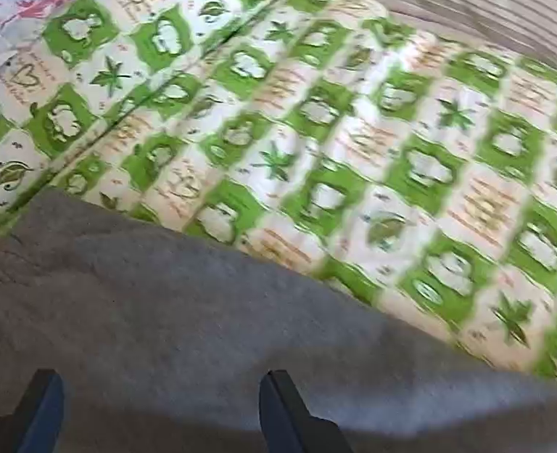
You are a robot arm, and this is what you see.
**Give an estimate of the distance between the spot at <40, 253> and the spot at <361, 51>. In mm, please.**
About 235 millimeters.

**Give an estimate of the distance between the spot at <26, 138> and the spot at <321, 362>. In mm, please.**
About 220 millimeters.

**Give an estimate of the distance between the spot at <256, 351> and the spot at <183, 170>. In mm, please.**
About 129 millimeters.

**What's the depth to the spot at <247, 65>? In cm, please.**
Its depth is about 30.1 centimeters.

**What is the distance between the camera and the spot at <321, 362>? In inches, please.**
About 6.7 inches.

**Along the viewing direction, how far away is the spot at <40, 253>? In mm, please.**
Maybe 215 millimeters.

